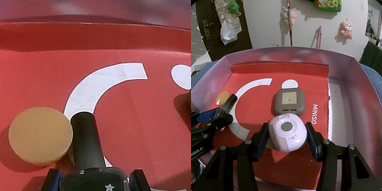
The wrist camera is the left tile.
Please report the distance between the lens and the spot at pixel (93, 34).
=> 19.4 centimeters
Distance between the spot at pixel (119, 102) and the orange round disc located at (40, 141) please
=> 7.3 centimeters
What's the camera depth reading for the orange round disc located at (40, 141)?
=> 12.2 centimeters
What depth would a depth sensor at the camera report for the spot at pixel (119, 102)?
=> 17.1 centimeters
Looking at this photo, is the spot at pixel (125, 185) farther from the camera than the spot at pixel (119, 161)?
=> nope
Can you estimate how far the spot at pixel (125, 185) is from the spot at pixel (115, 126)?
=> 5.9 centimeters
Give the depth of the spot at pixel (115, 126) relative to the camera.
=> 15.6 centimeters
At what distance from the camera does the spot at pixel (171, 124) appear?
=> 16.5 centimeters
